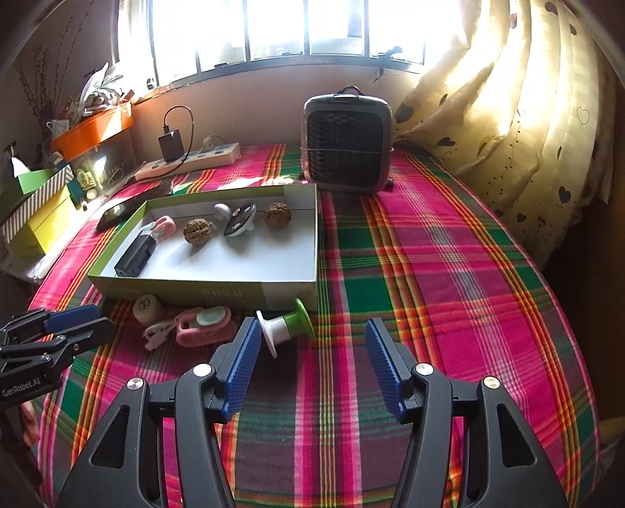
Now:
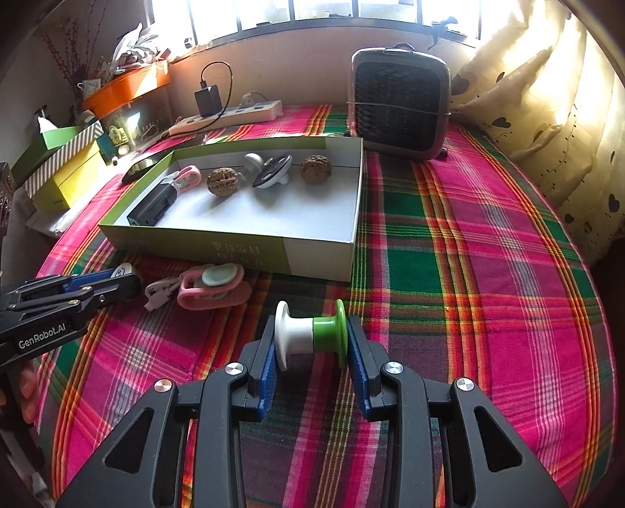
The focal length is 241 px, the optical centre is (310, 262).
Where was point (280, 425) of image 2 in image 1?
[279, 428]
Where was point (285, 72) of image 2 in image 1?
[241, 113]
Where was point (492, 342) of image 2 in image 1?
[441, 341]
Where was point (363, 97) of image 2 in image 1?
[314, 143]
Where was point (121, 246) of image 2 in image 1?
[111, 294]
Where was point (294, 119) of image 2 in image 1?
[252, 162]
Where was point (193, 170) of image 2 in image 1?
[167, 220]
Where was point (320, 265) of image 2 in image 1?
[291, 300]
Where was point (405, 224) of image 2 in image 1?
[357, 256]
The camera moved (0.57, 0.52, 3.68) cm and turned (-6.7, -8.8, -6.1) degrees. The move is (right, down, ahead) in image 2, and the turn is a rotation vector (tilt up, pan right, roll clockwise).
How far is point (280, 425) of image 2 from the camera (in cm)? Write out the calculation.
In image 1: (279, 428)
Lens distortion: too large to triangulate
Estimated depth ≈ 9.9 cm
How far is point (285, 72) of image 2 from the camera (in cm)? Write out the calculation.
In image 1: (241, 113)
Lens distortion: too large to triangulate
Estimated depth ≈ 42.7 cm
